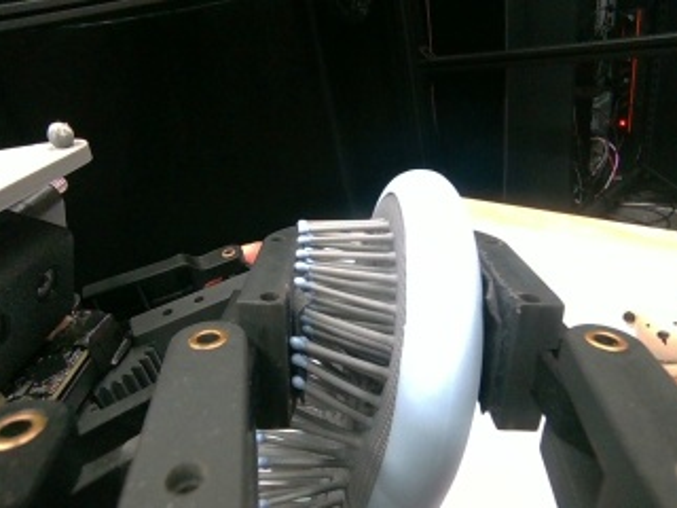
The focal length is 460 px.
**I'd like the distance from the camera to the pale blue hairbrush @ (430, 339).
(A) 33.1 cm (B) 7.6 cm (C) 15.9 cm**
B

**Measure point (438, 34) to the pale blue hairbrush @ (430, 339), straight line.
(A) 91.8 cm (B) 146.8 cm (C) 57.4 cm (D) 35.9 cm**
B

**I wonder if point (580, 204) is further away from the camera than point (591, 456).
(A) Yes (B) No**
A

